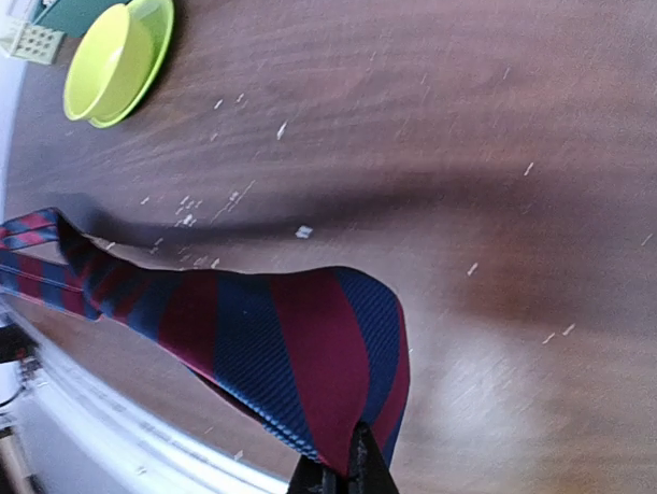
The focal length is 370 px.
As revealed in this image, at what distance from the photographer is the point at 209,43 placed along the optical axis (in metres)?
0.26

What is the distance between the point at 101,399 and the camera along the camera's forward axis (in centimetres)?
34.0

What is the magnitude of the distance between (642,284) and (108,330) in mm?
436

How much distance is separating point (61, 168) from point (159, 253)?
0.25 meters

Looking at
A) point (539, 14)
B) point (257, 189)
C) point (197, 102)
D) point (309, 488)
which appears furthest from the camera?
point (197, 102)

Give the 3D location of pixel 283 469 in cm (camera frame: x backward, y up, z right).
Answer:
(-23.1, -16.2, -3.4)

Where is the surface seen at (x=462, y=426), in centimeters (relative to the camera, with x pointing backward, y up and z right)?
(-17.9, -10.1, 7.5)

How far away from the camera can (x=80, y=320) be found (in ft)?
1.16

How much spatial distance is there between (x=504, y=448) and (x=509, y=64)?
214 millimetres

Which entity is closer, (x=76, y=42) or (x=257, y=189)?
(x=257, y=189)

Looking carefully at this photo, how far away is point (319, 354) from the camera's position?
9.6 cm

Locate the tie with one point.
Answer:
[299, 352]

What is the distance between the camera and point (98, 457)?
0.36 meters

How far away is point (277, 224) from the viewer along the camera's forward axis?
0.23m

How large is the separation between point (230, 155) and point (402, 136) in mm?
122

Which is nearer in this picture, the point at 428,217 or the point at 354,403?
the point at 354,403

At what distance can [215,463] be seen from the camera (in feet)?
0.86

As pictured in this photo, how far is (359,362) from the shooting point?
0.333 feet
